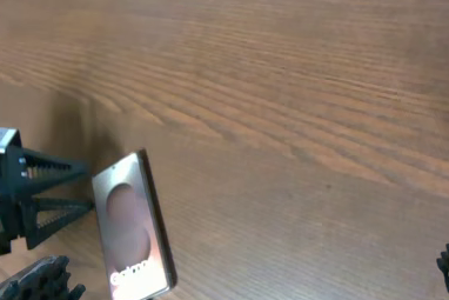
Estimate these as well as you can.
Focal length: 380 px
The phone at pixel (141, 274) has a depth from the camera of 0.40 m.
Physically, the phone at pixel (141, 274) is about 0.16 m in length.
